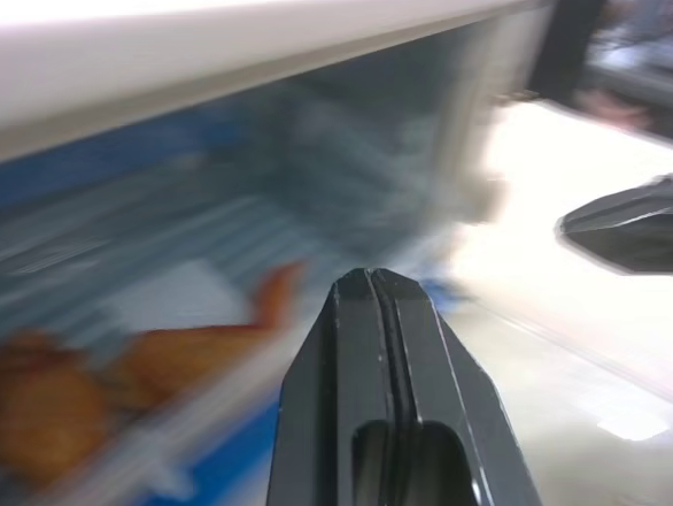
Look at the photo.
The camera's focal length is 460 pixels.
Is pixel (187,230) farther from the camera than pixel (316,39)? yes
What distance is pixel (87,75) from the camera at in mm? A rough figure will do. Tell me briefly. Looks like 62 millimetres.
How far away from the viewer does pixel (191,280) sit in mm? A rough figure will do. Tell me briefly. Its depth is about 239 millimetres.
please estimate depth for pixel (289,280)
Answer in mm. A rough figure will do. Tell me briefly. It's 236 millimetres away.
Estimate the distance from the camera to pixel (401,258). Answer in mm. A rough figure will do. Tell me briefly. 260 millimetres or so.
How far away from the viewer does pixel (109,24) sit in mm? A rough figure will do. Tell me briefly. Maybe 62 millimetres.
